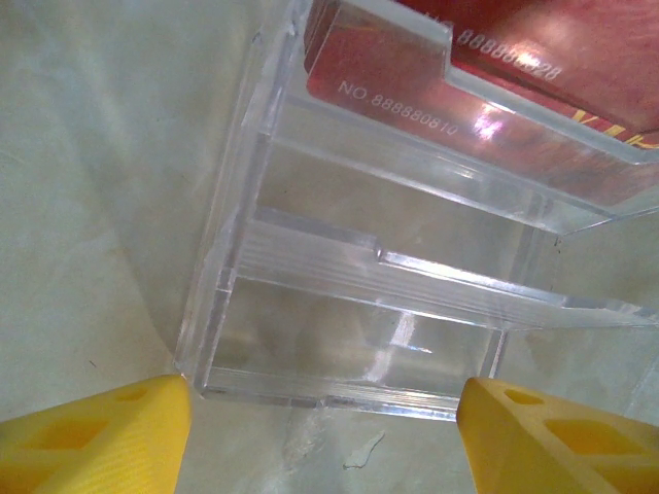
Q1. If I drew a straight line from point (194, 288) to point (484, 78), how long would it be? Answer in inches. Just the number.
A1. 3

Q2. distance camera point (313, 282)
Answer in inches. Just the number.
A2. 5

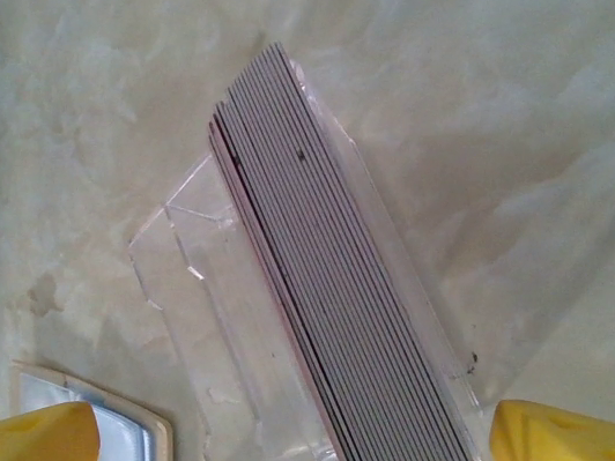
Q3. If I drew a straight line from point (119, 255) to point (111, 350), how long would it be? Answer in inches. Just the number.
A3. 2

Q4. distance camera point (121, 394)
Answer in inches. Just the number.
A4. 10

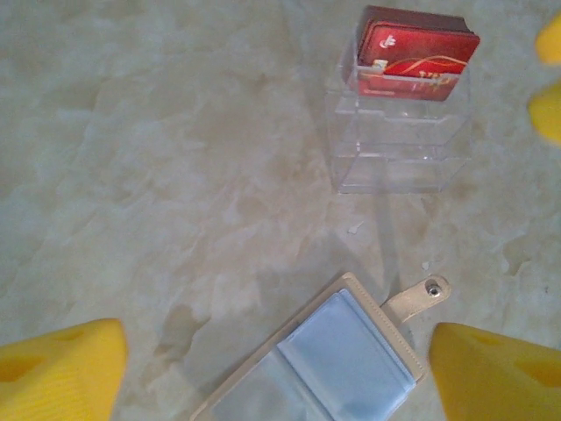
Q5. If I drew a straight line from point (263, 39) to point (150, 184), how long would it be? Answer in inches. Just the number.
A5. 7

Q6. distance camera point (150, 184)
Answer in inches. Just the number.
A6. 10

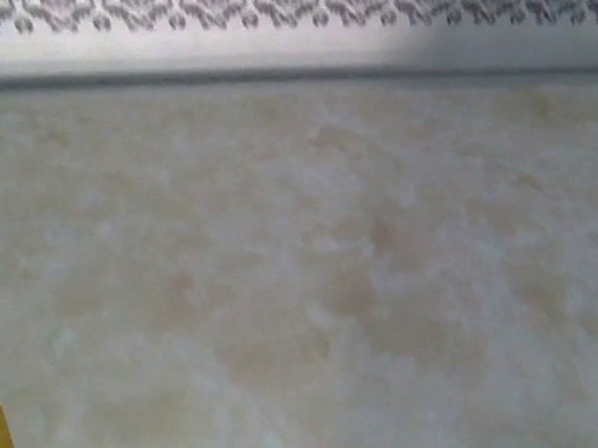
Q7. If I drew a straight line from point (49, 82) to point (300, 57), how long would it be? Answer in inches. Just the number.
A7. 8

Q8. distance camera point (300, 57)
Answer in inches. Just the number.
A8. 22

